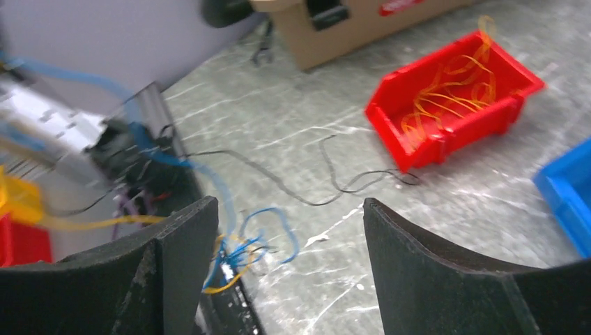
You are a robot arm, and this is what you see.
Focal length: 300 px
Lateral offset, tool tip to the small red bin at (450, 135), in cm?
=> The horizontal offset in the image from the tool tip to the small red bin at (450, 135) is 17.8 centimeters to the right.
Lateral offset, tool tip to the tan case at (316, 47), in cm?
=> The horizontal offset in the image from the tool tip to the tan case at (316, 47) is 3.1 centimeters to the right.
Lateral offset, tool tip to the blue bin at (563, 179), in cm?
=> The horizontal offset in the image from the tool tip to the blue bin at (563, 179) is 27.5 centimeters to the right.
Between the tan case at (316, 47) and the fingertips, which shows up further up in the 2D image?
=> The tan case at (316, 47) is further up in the 2D image.
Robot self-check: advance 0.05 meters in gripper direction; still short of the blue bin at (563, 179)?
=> Yes.
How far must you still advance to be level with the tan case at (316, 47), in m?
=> To be level with the tan case at (316, 47), the gripper must still advance 0.413 meters.
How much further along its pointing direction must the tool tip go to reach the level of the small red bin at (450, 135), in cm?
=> In the gripper's forward direction, the gap from the tips to the small red bin at (450, 135) measures 17.1 centimeters.
